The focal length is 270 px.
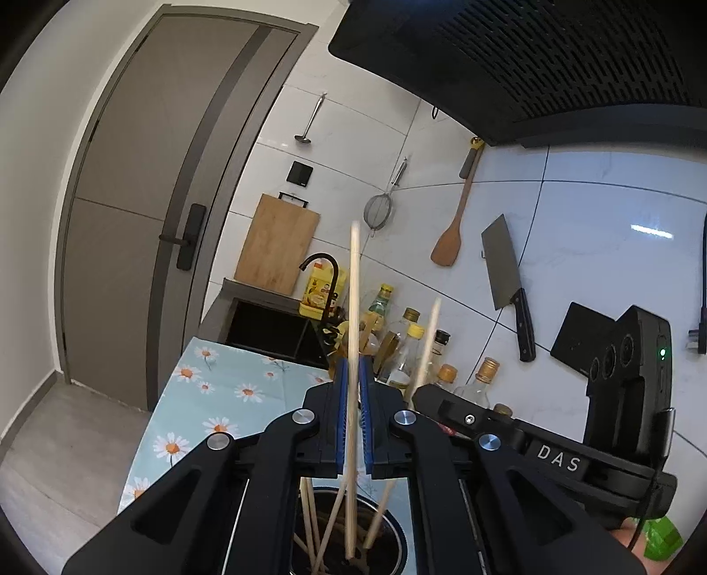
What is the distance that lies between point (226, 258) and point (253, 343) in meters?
0.369

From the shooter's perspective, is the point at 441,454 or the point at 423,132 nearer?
the point at 441,454

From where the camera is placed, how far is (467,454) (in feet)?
0.226

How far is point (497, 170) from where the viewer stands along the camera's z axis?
1.760ft

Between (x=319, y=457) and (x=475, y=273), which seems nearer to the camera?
(x=319, y=457)

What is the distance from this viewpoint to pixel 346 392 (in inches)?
3.87

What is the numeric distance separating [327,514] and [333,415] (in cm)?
17.1

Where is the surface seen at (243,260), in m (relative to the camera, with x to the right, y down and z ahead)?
(-0.452, -0.143, 1.033)

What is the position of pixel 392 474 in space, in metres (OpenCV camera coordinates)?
(0.011, 0.053, 0.068)

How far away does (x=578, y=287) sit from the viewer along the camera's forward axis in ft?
1.047

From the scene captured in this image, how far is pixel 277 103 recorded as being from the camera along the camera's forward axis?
89.4 centimetres

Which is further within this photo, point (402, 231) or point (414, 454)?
point (402, 231)

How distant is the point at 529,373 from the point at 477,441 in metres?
0.400

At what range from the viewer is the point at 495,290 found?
18.99 inches

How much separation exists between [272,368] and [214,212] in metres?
0.717

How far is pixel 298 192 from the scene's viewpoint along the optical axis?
40.85 inches

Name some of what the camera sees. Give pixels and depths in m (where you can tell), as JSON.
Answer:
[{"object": "black tap", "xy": [335, 277], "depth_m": 1.016}, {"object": "cleaver", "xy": [504, 265], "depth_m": 0.464}, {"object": "grey door", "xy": [155, 199], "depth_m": 0.870}, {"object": "wooden board", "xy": [279, 243], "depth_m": 1.058}, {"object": "upright chopstick", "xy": [355, 287]}, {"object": "black utensil cup", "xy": [400, 538]}]

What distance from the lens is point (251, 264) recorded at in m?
1.047
